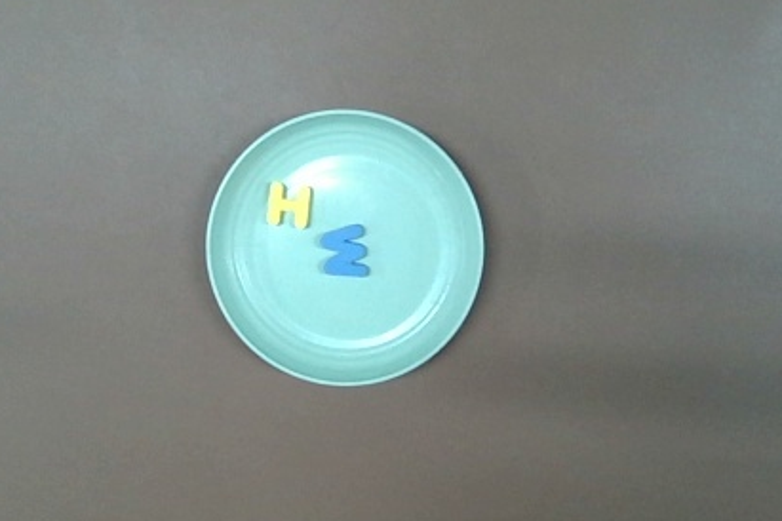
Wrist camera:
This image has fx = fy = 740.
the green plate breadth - 7.9 in
